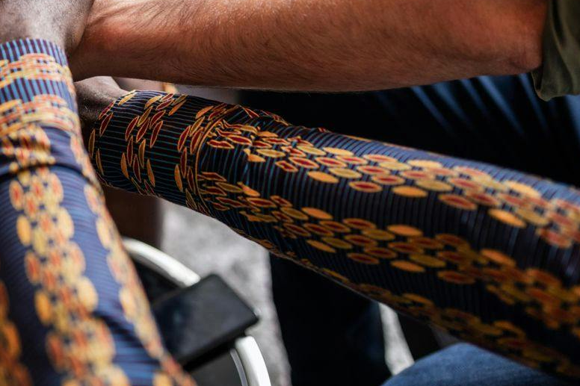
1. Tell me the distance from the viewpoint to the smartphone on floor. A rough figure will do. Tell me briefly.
Roughly 120 cm.
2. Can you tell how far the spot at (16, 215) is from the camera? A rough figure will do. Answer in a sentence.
It's roughly 91 cm from the lens.
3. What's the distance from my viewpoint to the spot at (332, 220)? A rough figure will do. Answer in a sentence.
The spot at (332, 220) sits about 95 cm away.
